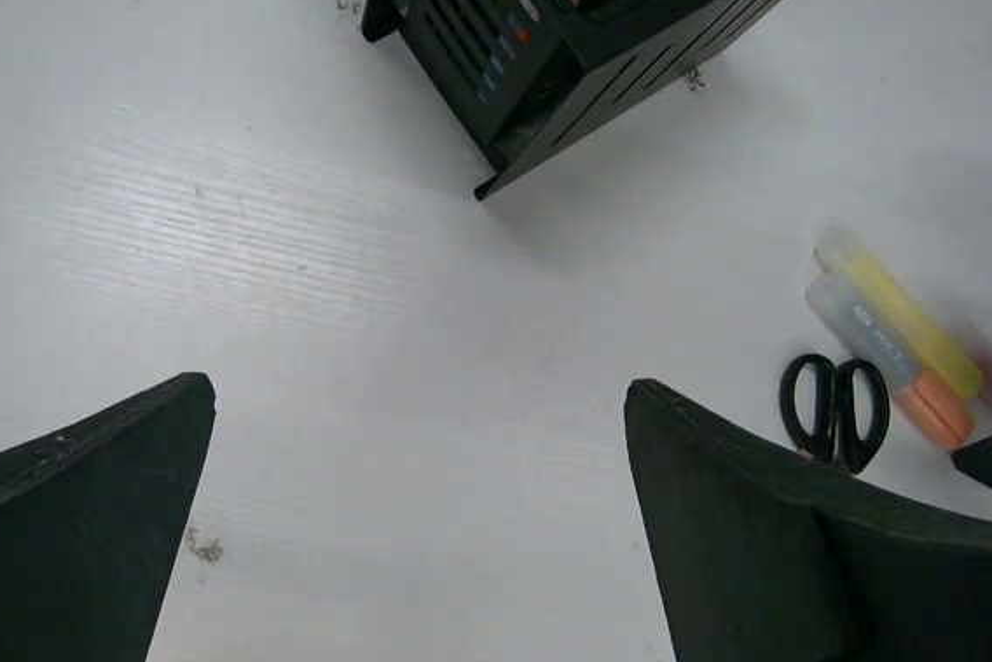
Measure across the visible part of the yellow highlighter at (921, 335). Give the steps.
Actual span ≈ 11.8 cm
Edge pixels: (823, 237), (977, 391)
Apparent span = sqrt((977 - 823)^2 + (391 - 237)^2) = 218 px
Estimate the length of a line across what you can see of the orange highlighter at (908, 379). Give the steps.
Actual span ≈ 11.6 cm
Edge pixels: (816, 280), (964, 440)
Apparent span = sqrt((964 - 816)^2 + (440 - 280)^2) = 218 px
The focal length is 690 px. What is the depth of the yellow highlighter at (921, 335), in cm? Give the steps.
Distance from the camera = focal length * actual span / apparent span = 690 * 11.8 / 218 = 37.3 cm
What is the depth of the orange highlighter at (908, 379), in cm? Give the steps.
Distance from the camera = focal length * actual span / apparent span = 690 * 11.6 / 218 = 36.7 cm
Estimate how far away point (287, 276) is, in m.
0.32
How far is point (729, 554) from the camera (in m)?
0.10
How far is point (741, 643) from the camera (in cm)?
9.3
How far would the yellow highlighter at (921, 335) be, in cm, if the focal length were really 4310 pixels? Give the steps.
Distance from the camera = focal length * actual span / apparent span = 4310 * 11.8 / 218 = 233.3 cm
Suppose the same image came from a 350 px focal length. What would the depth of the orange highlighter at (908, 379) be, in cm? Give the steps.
Distance from the camera = focal length * actual span / apparent span = 350 * 11.6 / 218 = 18.6 cm
